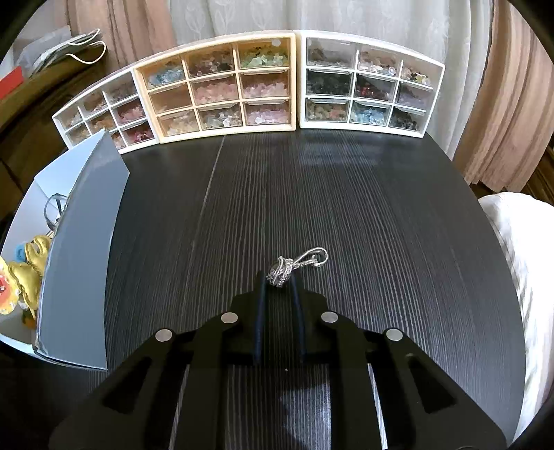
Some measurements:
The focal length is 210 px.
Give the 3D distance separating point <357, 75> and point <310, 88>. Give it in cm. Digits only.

5.7

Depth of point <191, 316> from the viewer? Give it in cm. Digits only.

11.8

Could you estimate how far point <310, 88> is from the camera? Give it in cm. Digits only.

19.9

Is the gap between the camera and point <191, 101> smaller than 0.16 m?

no

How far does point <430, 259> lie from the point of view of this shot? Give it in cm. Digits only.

13.3

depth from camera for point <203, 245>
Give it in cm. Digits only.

14.9

